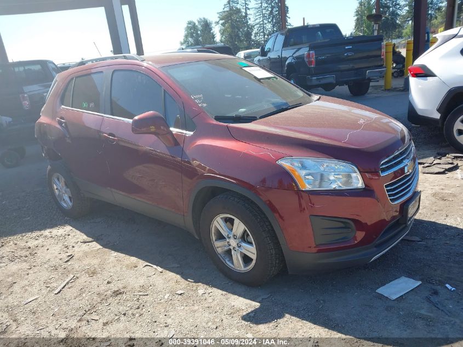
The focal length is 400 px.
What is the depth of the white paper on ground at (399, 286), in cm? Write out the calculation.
Endpoints: (376, 291), (421, 282)
True size ≈ 34.1 cm
Size in pixels = √((421 − 376)² + (291 − 282)²) = 46 px
Depth = focal length × true size ÷ size in pixels = 400 × 34.1 ÷ 46 = 296.5 cm
